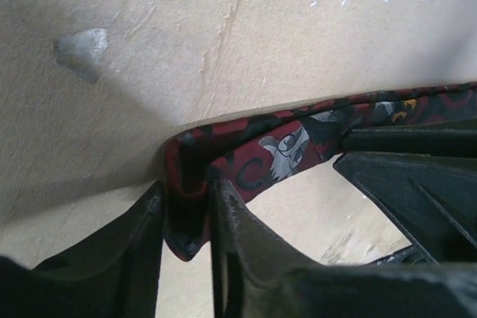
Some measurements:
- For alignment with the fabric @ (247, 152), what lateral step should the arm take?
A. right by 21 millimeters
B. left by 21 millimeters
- A
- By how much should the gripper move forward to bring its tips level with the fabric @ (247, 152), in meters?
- 0.020 meters
